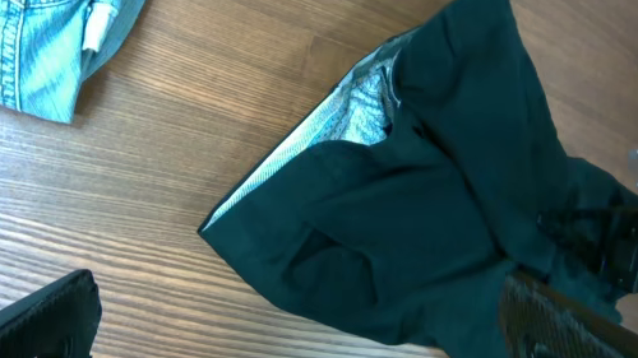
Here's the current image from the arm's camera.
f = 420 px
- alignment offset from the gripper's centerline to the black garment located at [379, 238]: Right by 3 in and down by 7 in.
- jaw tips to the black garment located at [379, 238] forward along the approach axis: 9 in.
